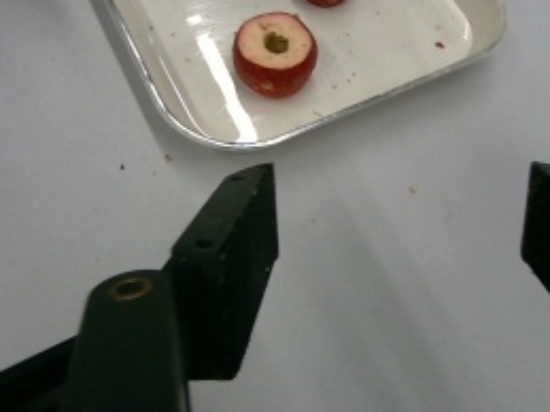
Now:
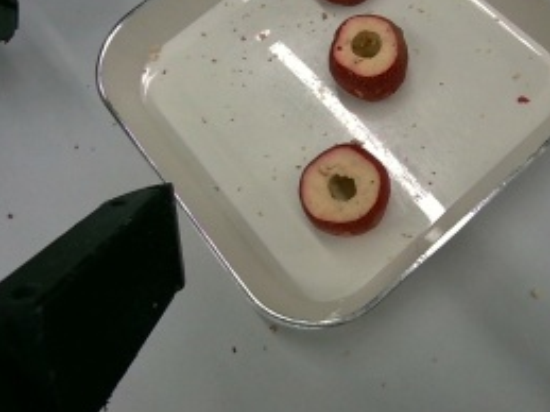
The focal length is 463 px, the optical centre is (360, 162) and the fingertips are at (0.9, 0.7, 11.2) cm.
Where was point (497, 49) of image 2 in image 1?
[429, 4]
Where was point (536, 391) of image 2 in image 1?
[393, 265]
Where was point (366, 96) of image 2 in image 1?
out of view
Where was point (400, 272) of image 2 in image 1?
[307, 123]
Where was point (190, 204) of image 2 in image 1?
[126, 24]
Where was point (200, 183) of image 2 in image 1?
[137, 18]
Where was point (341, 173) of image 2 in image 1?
[278, 32]
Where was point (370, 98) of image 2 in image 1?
[316, 1]
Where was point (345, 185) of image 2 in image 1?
[276, 47]
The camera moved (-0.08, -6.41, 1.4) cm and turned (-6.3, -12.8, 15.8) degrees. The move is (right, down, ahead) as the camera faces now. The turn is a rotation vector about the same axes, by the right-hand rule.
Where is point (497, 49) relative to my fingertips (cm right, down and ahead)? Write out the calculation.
Same point in image 1: (429, 4)
Lens distortion: small
With the camera's turn undone = (429, 4) rotated by (6.3, 12.8, -15.8) degrees = (486, -94)
Parallax in y = -94 - 49 = -143 px
Pixels from centre = -94 - 162 = -256 px
Depth = (focal length × move down - pixels from centre × move ahead) / parallax = (463 × (-6.41) - (-256) × 1.4) / (-143) = (-2967.83 - (-358.4)) / (-143) = -2609.43 / (-143) = 18.2 cm
Right of the camera = (x - centre x) × depth / focal length = (497 - 360) × 18.2 / 463 = 5.4 cm
Down from the camera = (y - centre y) × depth / focal length = (49 - 162) × 18.2 / 463 = -4.4 cm
Offset = (right, down, depth) - fingertips = (5.4, -4.4, 18.2) - (0.9, 0.7, 11.2) = (4.5, -5.1, 7.0) cm
Between the fingers? no
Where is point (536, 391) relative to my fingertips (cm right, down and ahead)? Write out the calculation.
Same point in image 1: (393, 265)
Lens distortion: small
With the camera's turn undone = (393, 265) rotated by (6.3, 12.8, -15.8) degrees = (519, 189)
Parallax in y = 189 - 391 = -202 px
Pixels from centre = 189 - 162 = 27 px
Depth = (focal length × move down - pixels from centre × move ahead) / parallax = (463 × (-6.41) - 27 × 1.4) / (-202) = (-2967.83 - 37.8) / (-202) = -3005.63 / (-202) = 14.9 cm
Right of the camera = (x - centre x) × depth / focal length = (536 - 360) × 14.9 / 463 = 5.7 cm
Down from the camera = (y - centre y) × depth / focal length = (391 - 162) × 14.9 / 463 = 7.4 cm
Offset = (right, down, depth) - fingertips = (5.7, 7.4, 14.9) - (0.9, 0.7, 11.2) = (4.8, 6.7, 3.7) cm
Between the fingers? no
